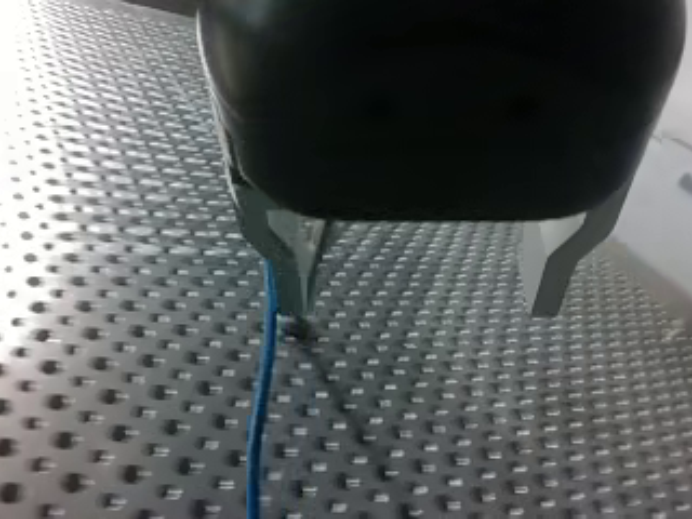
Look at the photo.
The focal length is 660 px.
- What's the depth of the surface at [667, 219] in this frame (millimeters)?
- 1066 millimeters
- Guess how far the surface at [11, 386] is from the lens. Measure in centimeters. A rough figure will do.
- 26 centimeters
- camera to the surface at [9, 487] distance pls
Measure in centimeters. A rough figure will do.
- 22 centimeters
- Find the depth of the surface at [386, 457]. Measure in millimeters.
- 288 millimeters
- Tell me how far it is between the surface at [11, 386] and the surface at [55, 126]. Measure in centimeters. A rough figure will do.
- 26 centimeters
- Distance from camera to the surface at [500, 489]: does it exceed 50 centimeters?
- no
